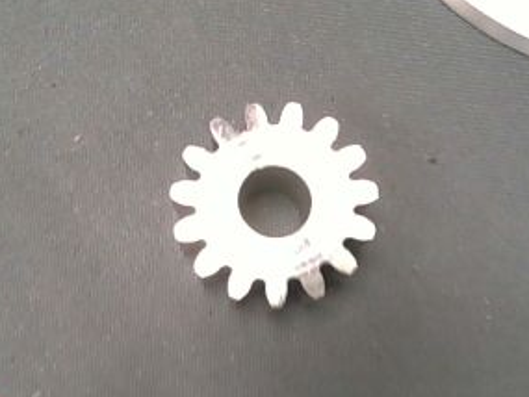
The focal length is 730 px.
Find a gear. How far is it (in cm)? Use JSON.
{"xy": [292, 151], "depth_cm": 15.0}
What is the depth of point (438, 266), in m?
0.170
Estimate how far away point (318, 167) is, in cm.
15.0
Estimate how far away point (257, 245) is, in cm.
14.8
